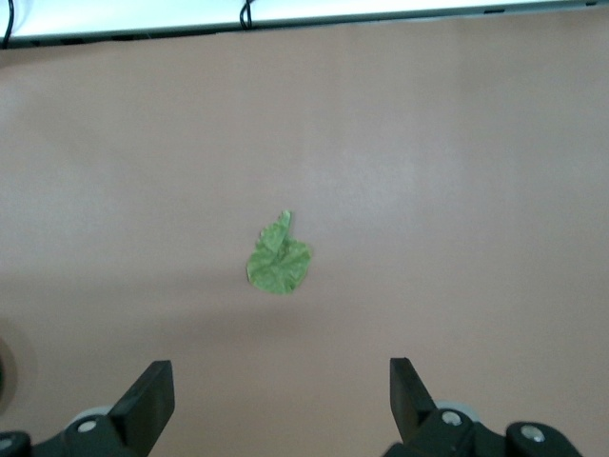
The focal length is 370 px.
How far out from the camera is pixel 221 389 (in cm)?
66.1

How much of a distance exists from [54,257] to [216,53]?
47.2 cm

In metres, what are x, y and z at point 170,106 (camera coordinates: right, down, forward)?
(-0.244, -0.222, 0.658)

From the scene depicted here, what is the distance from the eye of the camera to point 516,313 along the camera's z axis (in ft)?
2.118

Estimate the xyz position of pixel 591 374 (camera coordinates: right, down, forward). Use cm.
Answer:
(50.2, 25.5, 64.3)

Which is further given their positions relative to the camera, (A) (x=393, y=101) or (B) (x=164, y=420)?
(A) (x=393, y=101)

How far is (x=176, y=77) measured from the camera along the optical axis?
0.657 m

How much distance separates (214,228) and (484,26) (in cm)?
59.4

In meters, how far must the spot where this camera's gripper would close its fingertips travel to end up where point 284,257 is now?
0.490

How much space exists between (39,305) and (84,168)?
263mm

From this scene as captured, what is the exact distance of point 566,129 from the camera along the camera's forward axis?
63.8 cm

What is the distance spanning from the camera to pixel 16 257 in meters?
0.668

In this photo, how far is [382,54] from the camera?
646 mm

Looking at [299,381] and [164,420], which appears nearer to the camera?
[164,420]

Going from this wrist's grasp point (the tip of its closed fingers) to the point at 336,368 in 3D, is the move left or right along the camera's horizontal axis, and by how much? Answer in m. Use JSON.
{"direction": "right", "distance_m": 0.064}

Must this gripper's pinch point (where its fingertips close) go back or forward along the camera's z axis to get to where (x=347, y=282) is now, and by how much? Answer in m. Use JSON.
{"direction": "forward", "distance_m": 0.489}

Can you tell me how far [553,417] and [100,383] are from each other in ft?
2.678

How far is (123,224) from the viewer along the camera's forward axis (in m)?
0.662

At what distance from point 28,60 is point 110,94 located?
0.540 feet

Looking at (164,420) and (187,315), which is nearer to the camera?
(164,420)

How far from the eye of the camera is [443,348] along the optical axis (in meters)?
0.650

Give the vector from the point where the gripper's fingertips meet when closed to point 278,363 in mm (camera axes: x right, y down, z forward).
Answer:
(-40, 179, 494)

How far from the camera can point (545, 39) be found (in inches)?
25.03

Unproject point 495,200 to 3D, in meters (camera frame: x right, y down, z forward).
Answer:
(0.331, -0.052, 0.644)
